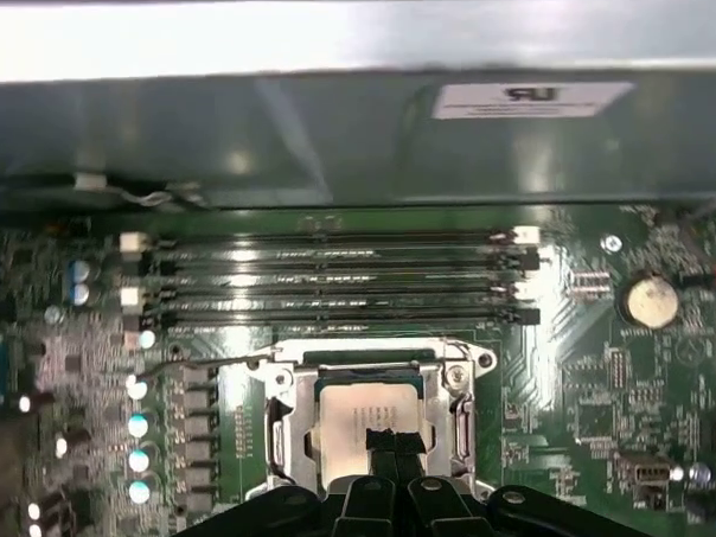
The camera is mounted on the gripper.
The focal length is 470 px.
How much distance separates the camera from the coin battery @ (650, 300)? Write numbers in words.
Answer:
Eighteen centimetres
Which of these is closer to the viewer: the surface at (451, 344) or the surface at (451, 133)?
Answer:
The surface at (451, 133)
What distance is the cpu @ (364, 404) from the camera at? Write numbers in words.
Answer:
Eighteen centimetres
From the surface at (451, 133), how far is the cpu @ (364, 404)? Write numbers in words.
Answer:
Twelve centimetres
